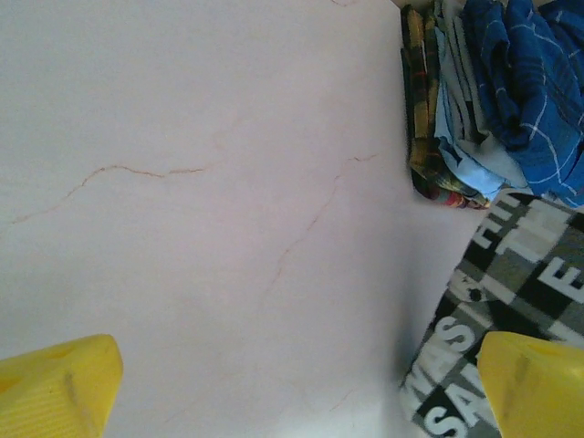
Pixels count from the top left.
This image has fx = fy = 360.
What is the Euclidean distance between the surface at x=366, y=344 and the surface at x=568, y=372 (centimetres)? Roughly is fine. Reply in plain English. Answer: The distance is about 33 cm.
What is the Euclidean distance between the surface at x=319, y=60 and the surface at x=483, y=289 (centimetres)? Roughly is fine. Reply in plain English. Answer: The distance is about 27 cm.
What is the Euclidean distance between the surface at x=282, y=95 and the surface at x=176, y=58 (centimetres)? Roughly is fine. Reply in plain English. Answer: The distance is about 10 cm.
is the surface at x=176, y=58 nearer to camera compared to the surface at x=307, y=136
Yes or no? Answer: yes
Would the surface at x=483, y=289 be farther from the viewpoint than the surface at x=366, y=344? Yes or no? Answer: no
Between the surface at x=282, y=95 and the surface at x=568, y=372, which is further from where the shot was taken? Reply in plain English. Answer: The surface at x=282, y=95, by depth.
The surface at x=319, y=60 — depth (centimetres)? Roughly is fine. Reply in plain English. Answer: 36 cm or so.
